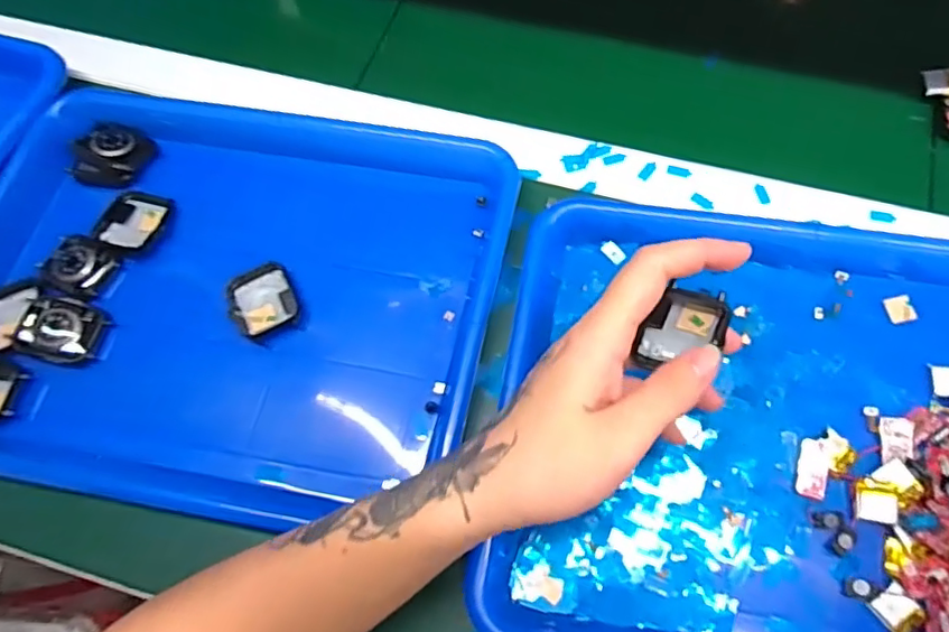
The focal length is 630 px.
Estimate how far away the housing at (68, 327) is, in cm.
38.4
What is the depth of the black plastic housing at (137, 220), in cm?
41.8
